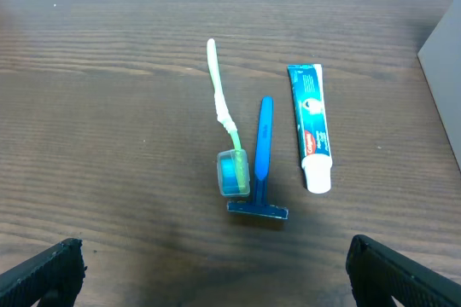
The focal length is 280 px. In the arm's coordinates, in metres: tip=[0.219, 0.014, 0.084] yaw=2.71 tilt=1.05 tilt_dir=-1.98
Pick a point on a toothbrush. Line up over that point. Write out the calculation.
Toothbrush: at (221, 107)
Going straight down, the gripper lands at: (212, 292)
Error right in the picture ≈ 0.008 m
Error up in the picture ≈ 0.155 m
Picture right, in the arm's axes = (cos(yaw), sin(yaw)) = (cos(2.71), sin(2.71)) = (-0.908, 0.418)
Picture up, in the arm's axes = (-sin(yaw), cos(yaw)) = (-0.418, -0.908)
Move = error right * picture right + error up * picture up = 0.008 * (-0.908, 0.418) + 0.155 * (-0.418, -0.908) = (-0.072, -0.137) m
Target = tip + move = (0.219, 0.014) + (-0.072, -0.137) = (0.147, -0.123) m
Distance to move = sqrt((-0.072)^2 + (-0.137)^2) = 0.155 m
Lined up before moving (within 0.02 m)? 0.155 >= 0.02, so no
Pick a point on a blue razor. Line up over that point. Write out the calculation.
Blue razor: at (262, 162)
Going straight down, the gripper lands at: (212, 292)
Error right in the picture ≈ 0.039 m
Error up in the picture ≈ 0.090 m
Picture right, in the arm's axes = (cos(yaw), sin(yaw)) = (cos(2.71), sin(2.71)) = (-0.908, 0.418)
Picture up, in the arm's axes = (-sin(yaw), cos(yaw)) = (-0.418, -0.908)
Move = error right * picture right + error up * picture up = 0.039 * (-0.908, 0.418) + 0.090 * (-0.418, -0.908) = (-0.073, -0.065) m
Target = tip + move = (0.219, 0.014) + (-0.073, -0.065) = (0.146, -0.051) m
Distance to move = sqrt((-0.073)^2 + (-0.065)^2) = 0.098 m
Lined up before moving (within 0.02 m)? 0.098 >= 0.02, so no
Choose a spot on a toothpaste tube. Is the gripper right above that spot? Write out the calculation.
Toothpaste tube: at (310, 124)
Going straight down, the gripper lands at: (212, 292)
Error right in the picture ≈ 0.078 m
Error up in the picture ≈ 0.118 m
Picture right, in the arm's axes = (cos(yaw), sin(yaw)) = (cos(2.71), sin(2.71)) = (-0.908, 0.418)
Picture up, in the arm's axes = (-sin(yaw), cos(yaw)) = (-0.418, -0.908)
Move = error right * picture right + error up * picture up = 0.078 * (-0.908, 0.418) + 0.118 * (-0.418, -0.908) = (-0.120, -0.075) m
Target = tip + move = (0.219, 0.014) + (-0.120, -0.075) = (0.099, -0.061) m
Distance to move = sqrt((-0.120)^2 + (-0.075)^2) = 0.142 m
Lined up (within 0.02 m)? 0.142 >= 0.02, so no
